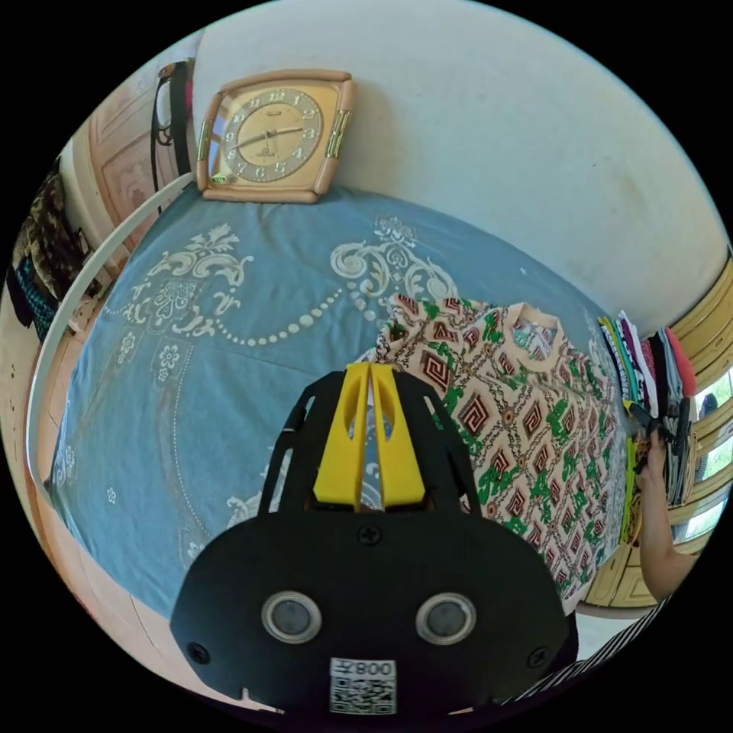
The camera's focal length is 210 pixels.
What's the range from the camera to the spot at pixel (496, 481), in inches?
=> about 9.7 in
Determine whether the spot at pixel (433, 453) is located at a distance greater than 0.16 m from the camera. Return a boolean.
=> false
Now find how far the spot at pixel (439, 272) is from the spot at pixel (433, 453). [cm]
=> about 39.8 cm
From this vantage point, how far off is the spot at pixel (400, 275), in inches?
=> about 14.1 in
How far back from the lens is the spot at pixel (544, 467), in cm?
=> about 26.8 cm
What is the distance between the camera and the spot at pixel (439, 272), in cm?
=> about 38.2 cm
